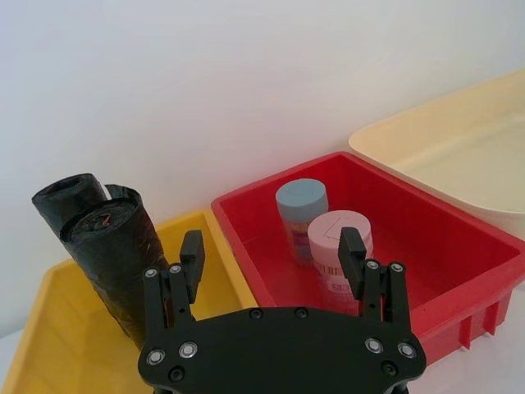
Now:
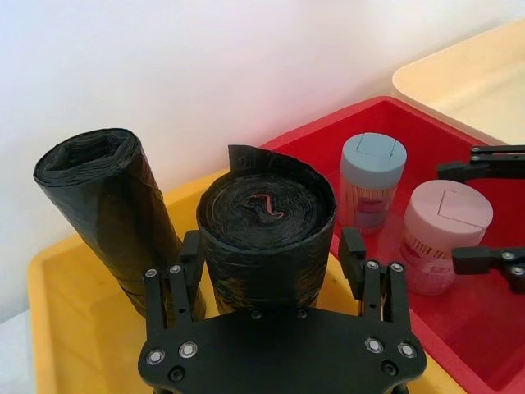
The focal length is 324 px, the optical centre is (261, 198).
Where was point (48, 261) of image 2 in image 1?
[58, 271]
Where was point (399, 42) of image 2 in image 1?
[360, 108]
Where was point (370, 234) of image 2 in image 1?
[315, 266]
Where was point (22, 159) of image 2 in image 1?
hidden
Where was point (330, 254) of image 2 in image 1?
[239, 267]
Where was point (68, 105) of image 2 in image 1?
[83, 166]
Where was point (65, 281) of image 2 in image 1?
[70, 288]
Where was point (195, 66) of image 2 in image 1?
[172, 137]
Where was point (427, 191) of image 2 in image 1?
[325, 219]
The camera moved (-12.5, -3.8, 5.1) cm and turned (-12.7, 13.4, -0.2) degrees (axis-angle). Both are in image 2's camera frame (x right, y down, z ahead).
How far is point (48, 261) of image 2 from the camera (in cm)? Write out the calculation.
In image 1: (58, 271)
Lens distortion: small
Corrected for the turn = (58, 271) rotated by (12.7, -13.4, 0.2) degrees = (-60, 204)
Disparity in x = -60 - 48 = -108 px
Pixels from centre = -60 - 261 = -321 px
Depth = (focal length * move right - pixels from centre * move ahead) / disparity = (324 * (-12.5) - (-321) * 5.1) / (-108) = (-4050 - (-1637.1)) / (-108) = -2412.9 / (-108) = 22.3 cm
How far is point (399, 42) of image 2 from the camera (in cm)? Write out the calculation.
In image 1: (360, 108)
Lens distortion: small
Corrected for the turn = (360, 108) rotated by (12.7, -13.4, 0.2) degrees = (287, 30)
Disparity in x = 287 - 399 = -112 px
Pixels from centre = 287 - 261 = 26 px
Depth = (focal length * move right - pixels from centre * move ahead) / disparity = (324 * (-12.5) - 26 * 5.1) / (-112) = (-4050 - 132.6) / (-112) = -4182.6 / (-112) = 37.3 cm
